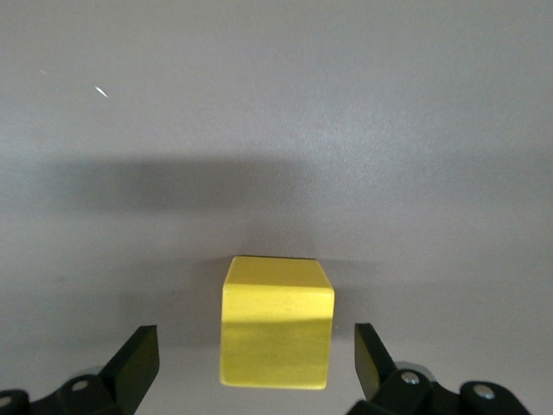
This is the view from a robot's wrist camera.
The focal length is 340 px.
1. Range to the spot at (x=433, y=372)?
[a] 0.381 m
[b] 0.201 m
b
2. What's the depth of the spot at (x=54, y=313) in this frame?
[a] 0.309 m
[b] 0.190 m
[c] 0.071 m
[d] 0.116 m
b
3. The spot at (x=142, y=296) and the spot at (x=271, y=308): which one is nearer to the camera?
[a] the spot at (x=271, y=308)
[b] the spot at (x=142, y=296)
a
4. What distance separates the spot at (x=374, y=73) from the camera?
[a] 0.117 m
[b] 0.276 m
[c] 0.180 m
c
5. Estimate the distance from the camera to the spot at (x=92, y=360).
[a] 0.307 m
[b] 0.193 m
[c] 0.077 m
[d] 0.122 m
b
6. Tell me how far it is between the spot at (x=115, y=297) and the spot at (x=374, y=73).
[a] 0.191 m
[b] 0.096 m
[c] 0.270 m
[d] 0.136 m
a
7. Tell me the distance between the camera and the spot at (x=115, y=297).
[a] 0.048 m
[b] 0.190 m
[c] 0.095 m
b
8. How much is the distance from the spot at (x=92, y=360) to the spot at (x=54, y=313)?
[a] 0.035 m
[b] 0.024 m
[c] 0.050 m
a
